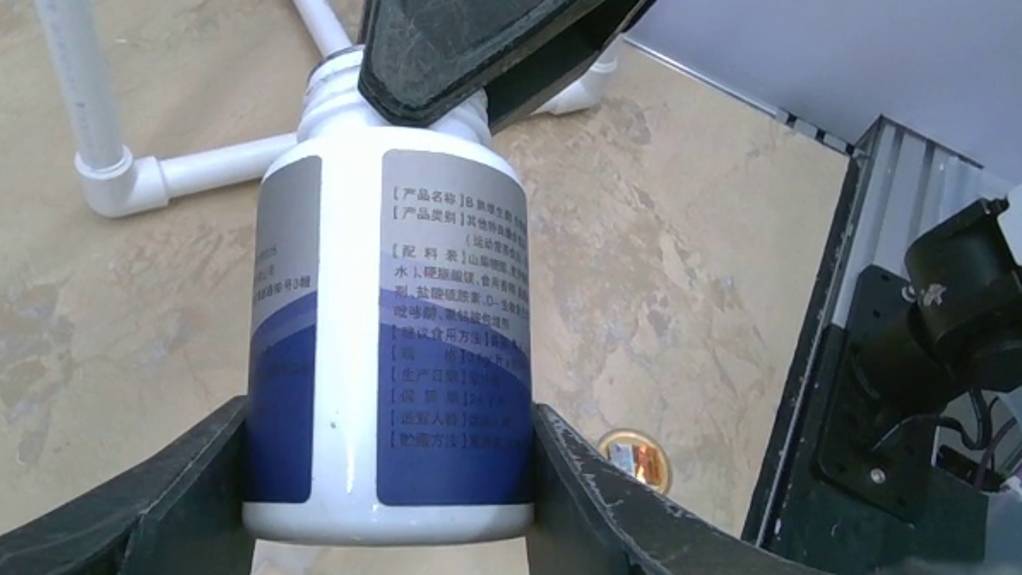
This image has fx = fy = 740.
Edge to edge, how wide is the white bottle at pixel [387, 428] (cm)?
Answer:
around 4.6 centimetres
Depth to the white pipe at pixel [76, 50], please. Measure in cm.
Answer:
around 37.5 centimetres
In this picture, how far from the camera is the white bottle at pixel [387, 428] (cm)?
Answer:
around 11.0 centimetres
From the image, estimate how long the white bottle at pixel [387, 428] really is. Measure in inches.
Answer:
around 2.6 inches
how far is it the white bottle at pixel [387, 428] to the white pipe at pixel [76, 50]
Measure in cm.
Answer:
around 34.9 centimetres
